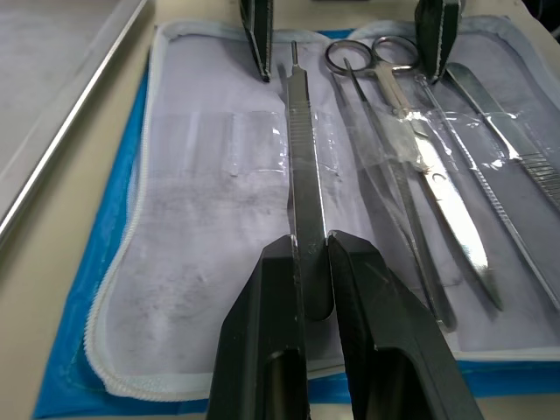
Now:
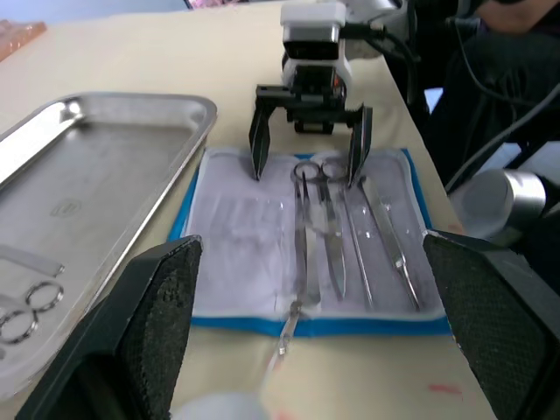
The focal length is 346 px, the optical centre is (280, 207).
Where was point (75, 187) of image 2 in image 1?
out of view
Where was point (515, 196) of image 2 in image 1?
out of view
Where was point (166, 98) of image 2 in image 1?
out of view
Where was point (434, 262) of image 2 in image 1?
on the gripper
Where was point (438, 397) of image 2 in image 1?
out of view
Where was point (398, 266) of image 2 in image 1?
out of view
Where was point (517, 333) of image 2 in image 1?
on the gripper
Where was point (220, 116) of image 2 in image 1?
out of view
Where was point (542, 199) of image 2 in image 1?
out of view
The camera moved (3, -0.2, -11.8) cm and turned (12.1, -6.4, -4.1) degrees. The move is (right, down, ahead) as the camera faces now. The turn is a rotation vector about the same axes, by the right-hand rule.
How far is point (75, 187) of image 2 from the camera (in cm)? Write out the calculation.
In image 1: out of view, so can't triangulate
Depth by eye ≈ 30.0 cm
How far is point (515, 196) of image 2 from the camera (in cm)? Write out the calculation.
In image 1: out of view, so can't triangulate
Depth by eye ≈ 38.0 cm
